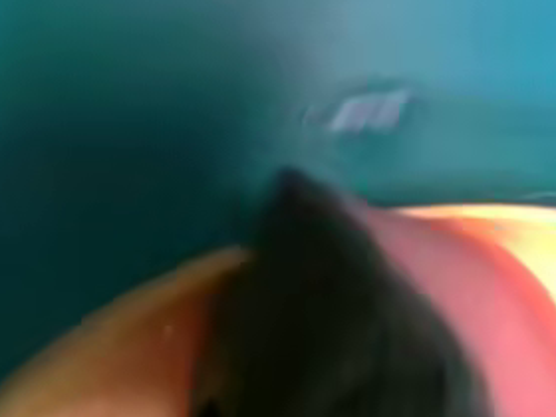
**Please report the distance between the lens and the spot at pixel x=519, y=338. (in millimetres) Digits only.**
110

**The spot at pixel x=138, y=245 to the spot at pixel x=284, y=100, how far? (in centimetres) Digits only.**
3.4

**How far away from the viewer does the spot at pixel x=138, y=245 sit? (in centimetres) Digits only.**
10.8

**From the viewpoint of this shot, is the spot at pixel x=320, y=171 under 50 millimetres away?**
No.

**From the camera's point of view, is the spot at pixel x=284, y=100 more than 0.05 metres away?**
Yes.

